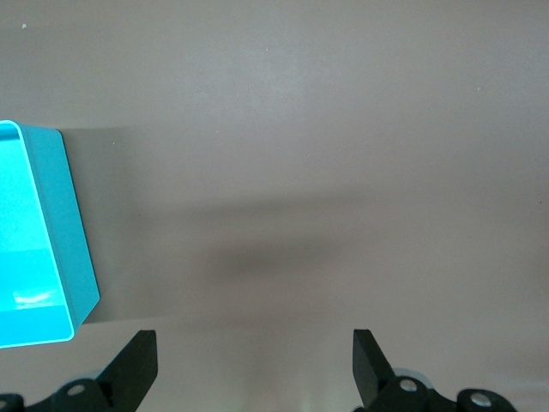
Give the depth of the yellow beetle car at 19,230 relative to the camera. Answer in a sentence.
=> I can't spot any yellow beetle car.
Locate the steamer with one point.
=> This photo doesn't show any steamer.
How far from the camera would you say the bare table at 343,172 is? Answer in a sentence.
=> The camera sees the bare table at 343,172 at a depth of 55.0 centimeters.
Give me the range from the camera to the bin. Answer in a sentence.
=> The distance from the camera to the bin is 52.5 centimeters.
